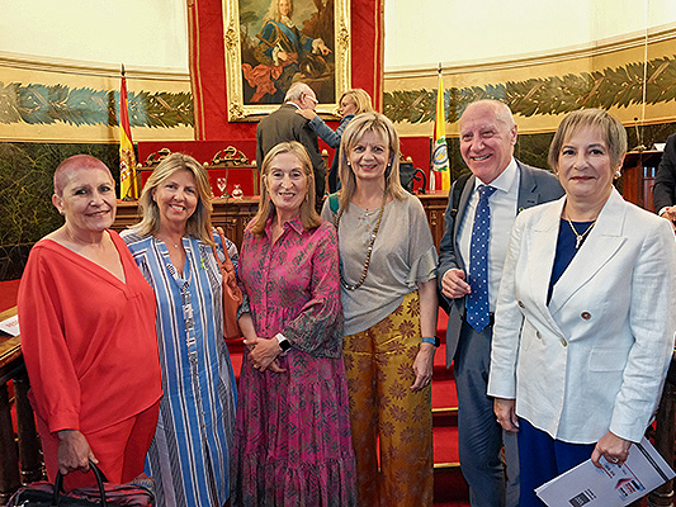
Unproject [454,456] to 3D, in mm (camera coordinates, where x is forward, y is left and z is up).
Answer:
(2955, -647, -1130)

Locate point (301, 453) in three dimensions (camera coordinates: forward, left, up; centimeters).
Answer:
(227, 16, -86)

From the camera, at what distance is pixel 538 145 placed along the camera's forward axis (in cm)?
801

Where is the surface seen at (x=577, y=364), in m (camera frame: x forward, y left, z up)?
(1.60, -0.72, -0.33)

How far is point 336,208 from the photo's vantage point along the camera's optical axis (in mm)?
2418

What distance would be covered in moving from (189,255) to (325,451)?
3.34 feet

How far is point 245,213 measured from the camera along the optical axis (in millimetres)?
5433

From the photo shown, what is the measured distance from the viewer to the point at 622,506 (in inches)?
61.8

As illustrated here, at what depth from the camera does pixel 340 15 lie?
7.96 metres

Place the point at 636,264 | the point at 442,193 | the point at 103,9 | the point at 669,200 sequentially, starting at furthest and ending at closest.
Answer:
the point at 103,9, the point at 442,193, the point at 669,200, the point at 636,264

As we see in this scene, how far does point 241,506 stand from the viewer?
236 centimetres

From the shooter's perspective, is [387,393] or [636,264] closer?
[636,264]

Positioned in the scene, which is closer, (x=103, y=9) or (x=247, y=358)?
(x=247, y=358)

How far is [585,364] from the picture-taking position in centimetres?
160

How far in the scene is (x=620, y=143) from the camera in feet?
5.25

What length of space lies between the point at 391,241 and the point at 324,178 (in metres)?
3.05

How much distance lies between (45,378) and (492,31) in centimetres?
810

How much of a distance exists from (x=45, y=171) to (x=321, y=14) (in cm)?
454

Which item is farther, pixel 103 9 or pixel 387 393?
pixel 103 9

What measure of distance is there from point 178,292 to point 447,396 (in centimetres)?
193

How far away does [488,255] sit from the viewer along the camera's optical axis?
211cm

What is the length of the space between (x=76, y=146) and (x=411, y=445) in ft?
22.0

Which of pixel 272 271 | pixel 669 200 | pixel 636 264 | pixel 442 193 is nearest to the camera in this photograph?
pixel 636 264
